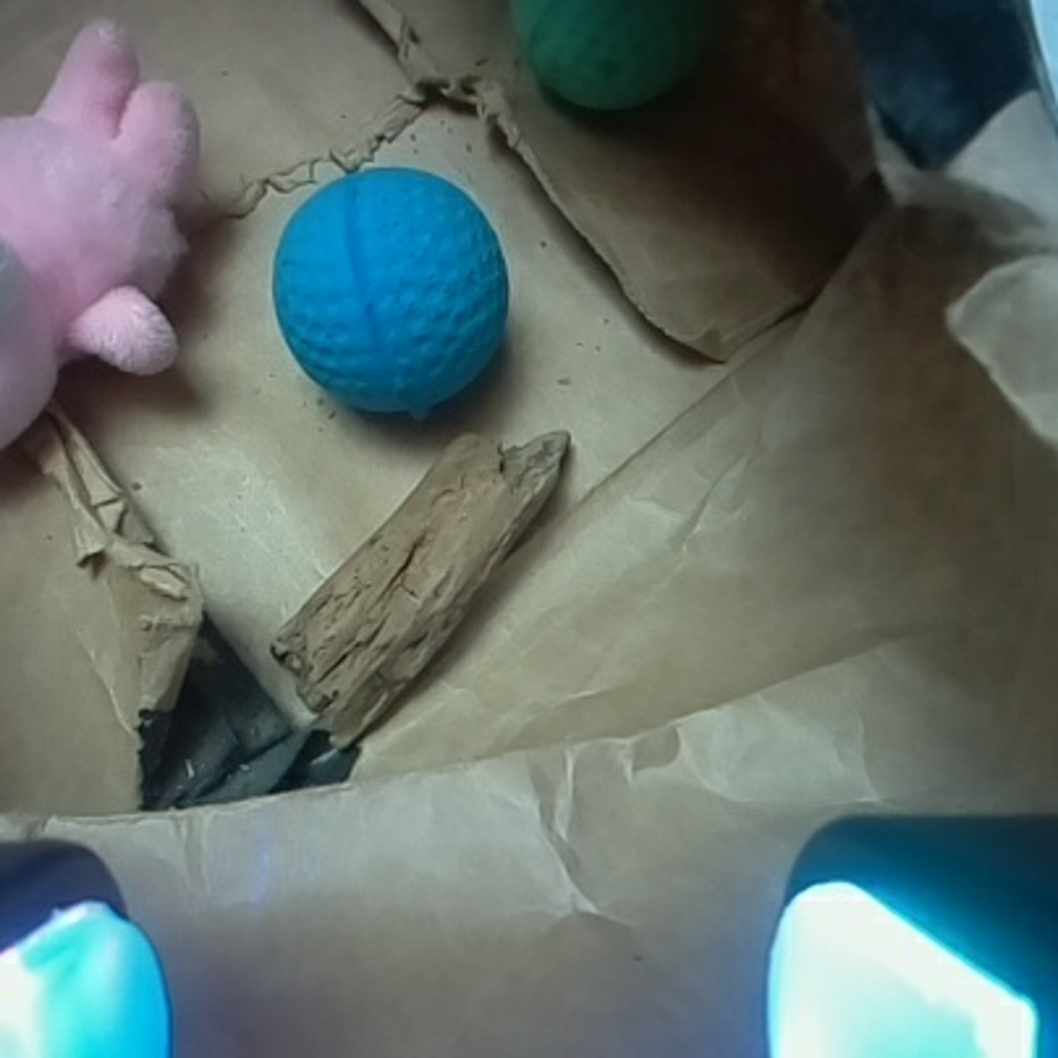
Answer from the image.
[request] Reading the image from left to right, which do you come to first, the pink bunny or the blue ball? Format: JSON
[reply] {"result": "the pink bunny"}
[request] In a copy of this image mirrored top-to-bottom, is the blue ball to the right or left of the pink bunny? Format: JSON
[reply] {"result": "right"}
